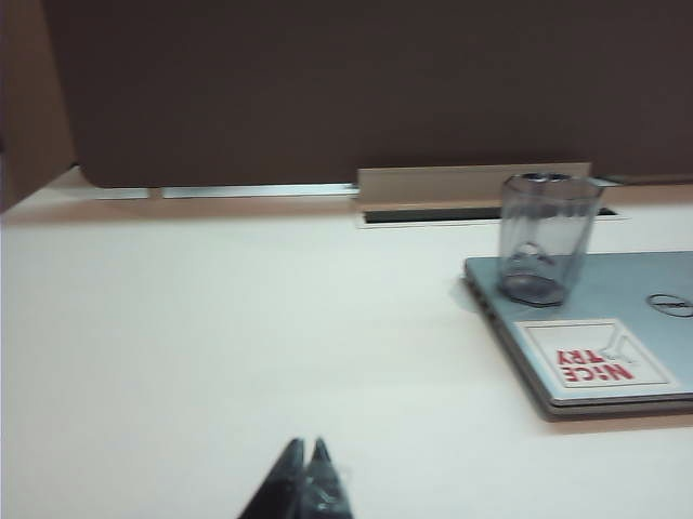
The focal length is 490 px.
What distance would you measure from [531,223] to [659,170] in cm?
56.9

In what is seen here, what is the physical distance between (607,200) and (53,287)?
2.540 feet

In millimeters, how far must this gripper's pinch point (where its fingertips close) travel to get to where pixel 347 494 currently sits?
218

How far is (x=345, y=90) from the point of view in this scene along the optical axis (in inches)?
28.23

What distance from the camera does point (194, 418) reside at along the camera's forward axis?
1.131 feet

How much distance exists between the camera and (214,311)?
473mm

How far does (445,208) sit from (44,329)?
0.536m

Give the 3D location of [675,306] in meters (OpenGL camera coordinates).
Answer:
(0.288, -0.041, -0.446)

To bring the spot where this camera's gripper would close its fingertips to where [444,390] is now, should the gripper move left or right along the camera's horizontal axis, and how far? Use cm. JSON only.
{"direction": "right", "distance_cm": 7.6}

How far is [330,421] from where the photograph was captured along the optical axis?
1.126 feet

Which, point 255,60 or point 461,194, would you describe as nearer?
point 255,60

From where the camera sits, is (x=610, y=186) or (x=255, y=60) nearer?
(x=255, y=60)

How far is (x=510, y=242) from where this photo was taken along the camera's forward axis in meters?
0.439

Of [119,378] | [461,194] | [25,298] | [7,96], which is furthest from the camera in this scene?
[7,96]

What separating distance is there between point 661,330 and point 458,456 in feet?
0.732

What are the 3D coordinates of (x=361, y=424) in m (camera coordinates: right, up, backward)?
(0.004, -0.113, -0.340)

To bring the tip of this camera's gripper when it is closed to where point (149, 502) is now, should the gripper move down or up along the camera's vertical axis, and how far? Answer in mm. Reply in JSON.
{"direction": "down", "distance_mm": 101}

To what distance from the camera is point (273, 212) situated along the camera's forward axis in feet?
2.389

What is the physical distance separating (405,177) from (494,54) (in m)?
0.214

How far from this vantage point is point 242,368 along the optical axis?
394mm

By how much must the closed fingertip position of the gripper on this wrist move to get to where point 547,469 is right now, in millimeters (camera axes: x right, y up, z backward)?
(128, -92, -212)

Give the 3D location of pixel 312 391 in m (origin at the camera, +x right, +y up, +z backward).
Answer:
(-0.033, -0.099, -0.370)

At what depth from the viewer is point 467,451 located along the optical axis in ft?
1.047

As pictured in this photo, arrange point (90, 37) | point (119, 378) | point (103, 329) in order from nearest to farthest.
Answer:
point (119, 378) < point (103, 329) < point (90, 37)

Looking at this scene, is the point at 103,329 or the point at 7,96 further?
the point at 7,96

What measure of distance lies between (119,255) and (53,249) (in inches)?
3.60

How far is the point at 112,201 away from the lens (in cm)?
76.5
